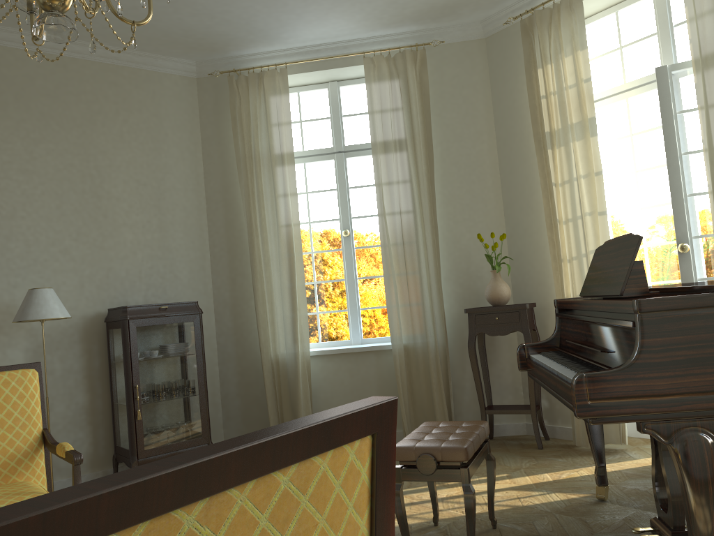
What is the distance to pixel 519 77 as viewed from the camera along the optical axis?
17.2ft

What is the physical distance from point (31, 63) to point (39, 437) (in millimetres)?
3302

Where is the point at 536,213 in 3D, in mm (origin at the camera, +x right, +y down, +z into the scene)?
(1496, -456, 5151)

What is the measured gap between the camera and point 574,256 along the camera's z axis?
468 centimetres

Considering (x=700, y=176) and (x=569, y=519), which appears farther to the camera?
(x=700, y=176)

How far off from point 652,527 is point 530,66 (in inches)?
136

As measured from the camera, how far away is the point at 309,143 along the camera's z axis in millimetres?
5984

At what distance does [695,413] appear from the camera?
217 centimetres

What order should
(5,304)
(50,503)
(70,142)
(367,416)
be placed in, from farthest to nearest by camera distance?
(70,142)
(5,304)
(367,416)
(50,503)

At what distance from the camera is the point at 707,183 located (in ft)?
13.8

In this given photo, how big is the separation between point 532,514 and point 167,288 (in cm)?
353

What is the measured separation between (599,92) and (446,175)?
140 centimetres

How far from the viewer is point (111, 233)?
204 inches

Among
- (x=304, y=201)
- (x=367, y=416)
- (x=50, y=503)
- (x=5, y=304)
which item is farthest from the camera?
(x=304, y=201)

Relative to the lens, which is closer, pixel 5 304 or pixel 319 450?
pixel 319 450

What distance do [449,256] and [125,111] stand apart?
10.2 ft

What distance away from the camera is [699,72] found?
396 centimetres

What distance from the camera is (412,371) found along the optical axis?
534 centimetres

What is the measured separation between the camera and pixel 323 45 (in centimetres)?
558

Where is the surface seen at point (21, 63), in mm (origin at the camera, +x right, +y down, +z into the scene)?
(-2655, -1622, 4901)

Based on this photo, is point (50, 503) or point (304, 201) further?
point (304, 201)

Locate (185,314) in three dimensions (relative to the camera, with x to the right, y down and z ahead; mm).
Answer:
(-1366, 370, 4934)

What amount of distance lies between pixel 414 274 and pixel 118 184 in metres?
2.64
